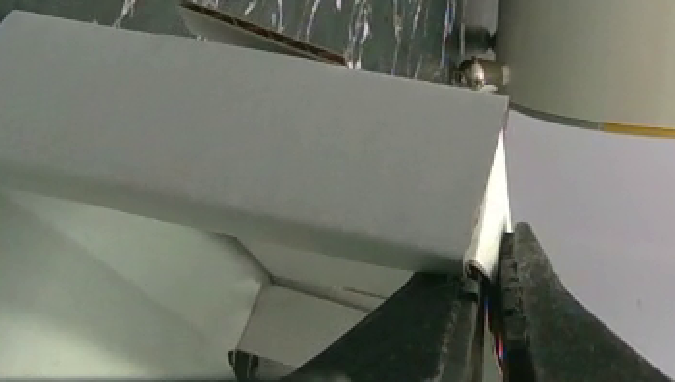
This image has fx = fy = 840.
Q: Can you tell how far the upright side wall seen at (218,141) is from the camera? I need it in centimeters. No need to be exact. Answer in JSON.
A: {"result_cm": 12}
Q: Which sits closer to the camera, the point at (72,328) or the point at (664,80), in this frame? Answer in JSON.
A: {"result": "point at (72,328)"}
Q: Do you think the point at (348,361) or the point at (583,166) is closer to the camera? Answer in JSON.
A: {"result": "point at (348,361)"}
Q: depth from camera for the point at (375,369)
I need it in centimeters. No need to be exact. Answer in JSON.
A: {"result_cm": 8}
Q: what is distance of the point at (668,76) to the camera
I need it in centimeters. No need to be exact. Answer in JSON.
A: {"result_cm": 46}
